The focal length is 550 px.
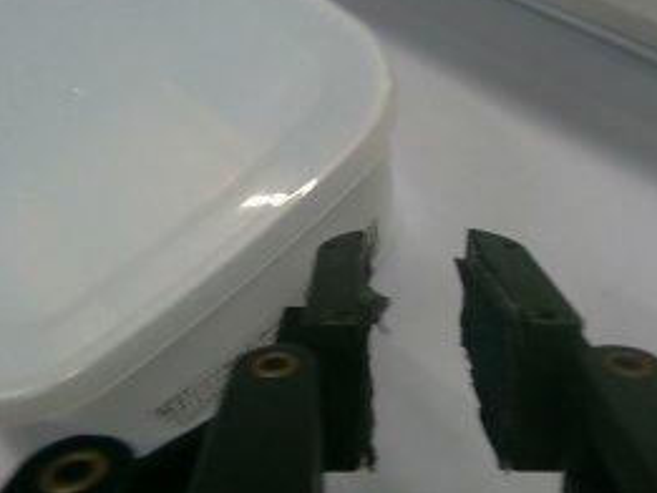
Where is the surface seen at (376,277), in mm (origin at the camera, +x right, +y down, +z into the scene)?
(15, 9, 163)

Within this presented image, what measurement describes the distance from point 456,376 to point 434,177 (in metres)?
0.065

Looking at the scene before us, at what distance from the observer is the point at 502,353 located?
3.11 inches

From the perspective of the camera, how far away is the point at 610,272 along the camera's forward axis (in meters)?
0.149

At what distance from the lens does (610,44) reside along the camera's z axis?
186 mm

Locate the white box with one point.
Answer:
(86, 182)

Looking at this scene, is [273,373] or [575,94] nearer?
[273,373]

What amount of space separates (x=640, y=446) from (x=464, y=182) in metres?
0.126

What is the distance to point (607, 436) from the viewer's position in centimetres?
6.0

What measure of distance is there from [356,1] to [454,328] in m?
0.145

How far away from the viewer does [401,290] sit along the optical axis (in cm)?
15.9

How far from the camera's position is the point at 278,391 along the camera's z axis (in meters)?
0.063

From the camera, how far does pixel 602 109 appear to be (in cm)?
17.6

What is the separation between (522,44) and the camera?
7.70 inches

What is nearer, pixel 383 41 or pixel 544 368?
pixel 544 368

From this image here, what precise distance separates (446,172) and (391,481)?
0.095m

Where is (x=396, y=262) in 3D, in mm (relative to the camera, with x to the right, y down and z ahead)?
(21, 5, 164)

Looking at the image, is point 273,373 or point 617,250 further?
point 617,250
